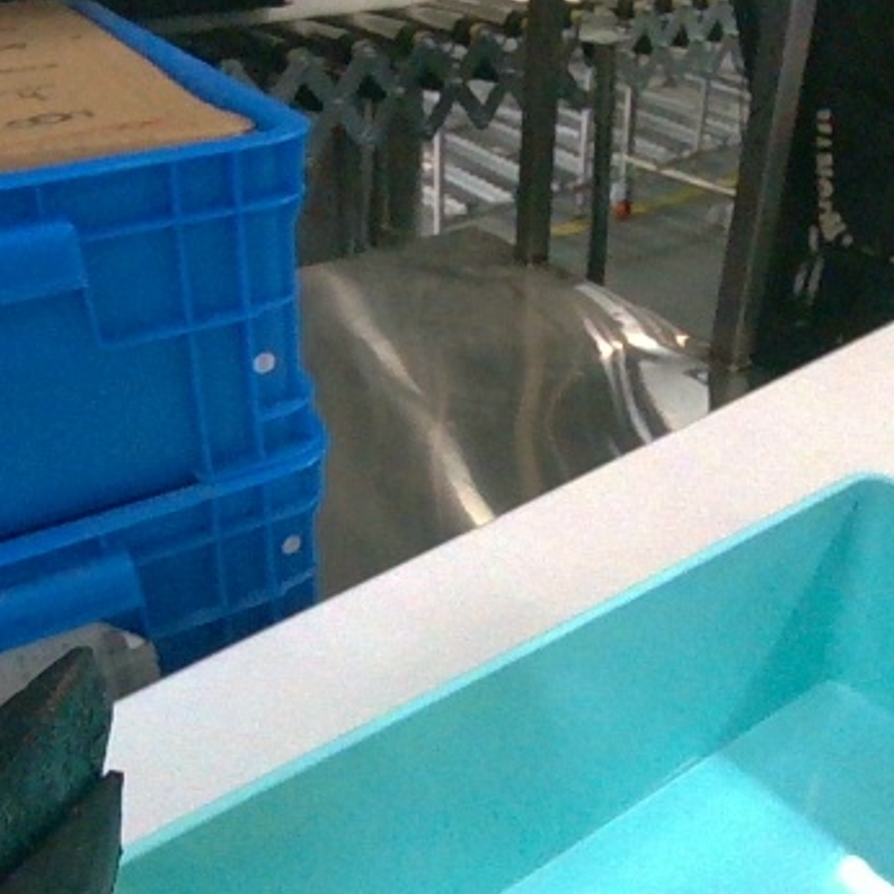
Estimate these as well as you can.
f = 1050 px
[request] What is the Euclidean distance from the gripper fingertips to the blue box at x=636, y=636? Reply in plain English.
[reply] About 9.8 inches.
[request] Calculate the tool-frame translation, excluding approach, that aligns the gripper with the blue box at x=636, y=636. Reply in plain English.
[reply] Move the gripper 2.1 inches to the right and 6.3 inches down.
